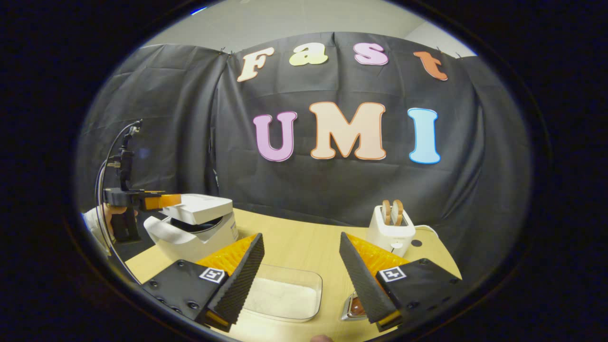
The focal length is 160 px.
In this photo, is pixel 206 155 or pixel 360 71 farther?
pixel 206 155

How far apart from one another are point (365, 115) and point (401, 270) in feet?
2.255

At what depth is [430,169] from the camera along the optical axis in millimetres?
534

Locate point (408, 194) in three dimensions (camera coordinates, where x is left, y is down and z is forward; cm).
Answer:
(-49.8, 10.4, 59.9)

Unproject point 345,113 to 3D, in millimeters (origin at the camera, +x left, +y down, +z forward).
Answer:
(-188, -315, 623)

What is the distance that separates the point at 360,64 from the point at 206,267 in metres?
0.921

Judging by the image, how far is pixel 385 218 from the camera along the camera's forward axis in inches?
15.38

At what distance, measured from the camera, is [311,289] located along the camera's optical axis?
11.19 inches

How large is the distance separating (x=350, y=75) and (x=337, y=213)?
0.798m

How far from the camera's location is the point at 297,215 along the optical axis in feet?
2.676

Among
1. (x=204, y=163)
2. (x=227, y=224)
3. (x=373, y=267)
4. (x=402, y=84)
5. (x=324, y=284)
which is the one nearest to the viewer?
(x=373, y=267)

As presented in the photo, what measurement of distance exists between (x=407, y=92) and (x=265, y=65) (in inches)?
32.72

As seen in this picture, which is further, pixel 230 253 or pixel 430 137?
pixel 430 137

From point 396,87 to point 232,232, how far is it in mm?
963

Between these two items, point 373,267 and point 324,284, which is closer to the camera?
point 373,267

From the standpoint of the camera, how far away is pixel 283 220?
2.177ft

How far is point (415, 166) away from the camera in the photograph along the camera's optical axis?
572mm

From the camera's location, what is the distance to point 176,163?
2.067 feet

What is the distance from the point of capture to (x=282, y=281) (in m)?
0.314

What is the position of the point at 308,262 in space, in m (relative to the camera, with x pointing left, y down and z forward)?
(-0.014, 0.308, 0.399)

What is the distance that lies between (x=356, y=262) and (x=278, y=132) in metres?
0.756

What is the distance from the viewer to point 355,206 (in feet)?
2.338

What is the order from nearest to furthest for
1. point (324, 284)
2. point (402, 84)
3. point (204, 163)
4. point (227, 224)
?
point (324, 284), point (227, 224), point (402, 84), point (204, 163)
